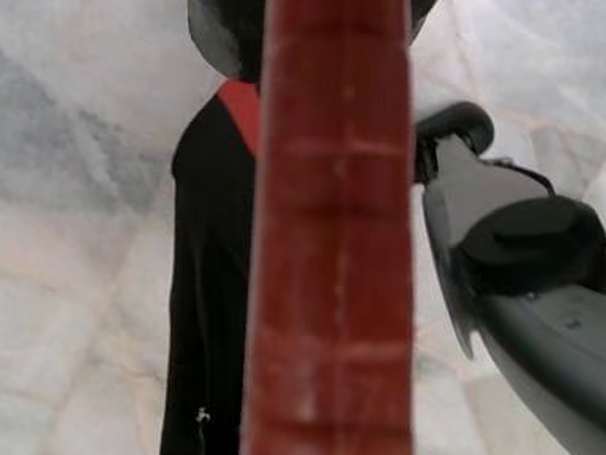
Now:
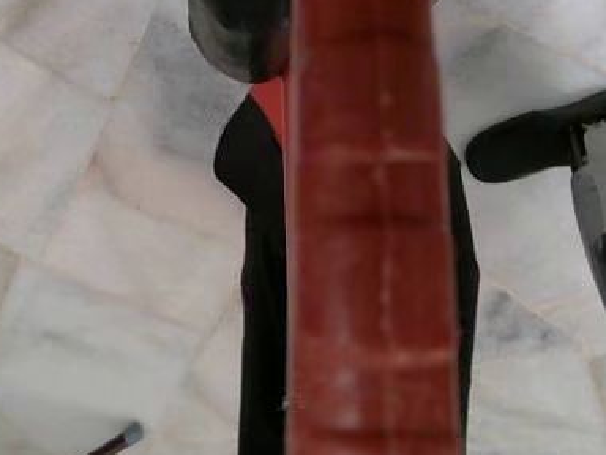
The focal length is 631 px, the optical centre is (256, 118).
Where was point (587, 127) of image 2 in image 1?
[439, 141]
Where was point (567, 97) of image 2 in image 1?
[420, 113]
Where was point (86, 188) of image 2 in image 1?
out of view
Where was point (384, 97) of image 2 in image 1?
on the gripper
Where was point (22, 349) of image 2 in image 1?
out of view
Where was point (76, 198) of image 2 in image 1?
out of view
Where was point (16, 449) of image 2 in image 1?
out of view
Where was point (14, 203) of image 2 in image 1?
out of view
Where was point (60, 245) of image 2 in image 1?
out of view
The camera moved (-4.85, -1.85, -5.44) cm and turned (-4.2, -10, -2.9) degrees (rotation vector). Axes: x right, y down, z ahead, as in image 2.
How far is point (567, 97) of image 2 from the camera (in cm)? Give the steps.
In image 1: (420, 113)
Lens distortion: small
Without the rotation = (420, 113) rotated by (4.2, 10, 2.9) degrees = (546, 77)
Disparity in x = 546 - 567 = -21 px
Pixels from centre = 546 - 256 = 290 px
Depth = (focal length × move right - pixels from centre × move ahead) / disparity = (631 × (-4.85) - 290 × (-5.44)) / (-21) = (-3060.35 - (-1577.6)) / (-21) = -1482.75 / (-21) = 70.6 cm
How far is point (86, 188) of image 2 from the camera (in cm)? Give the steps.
In image 1: out of view, so can't triangulate
Depth by eye ≈ 82.1 cm
